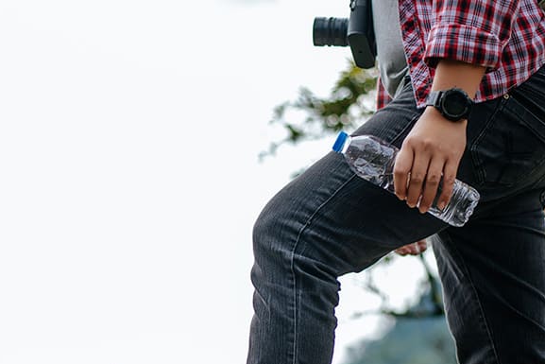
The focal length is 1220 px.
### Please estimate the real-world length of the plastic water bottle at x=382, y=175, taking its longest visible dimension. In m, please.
0.227 m

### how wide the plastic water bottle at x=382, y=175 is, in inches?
2.4 in

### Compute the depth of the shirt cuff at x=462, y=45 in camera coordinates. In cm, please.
170.8 cm

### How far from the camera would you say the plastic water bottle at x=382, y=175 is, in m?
1.789 m

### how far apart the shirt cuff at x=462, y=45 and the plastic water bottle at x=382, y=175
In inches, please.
8.3 in

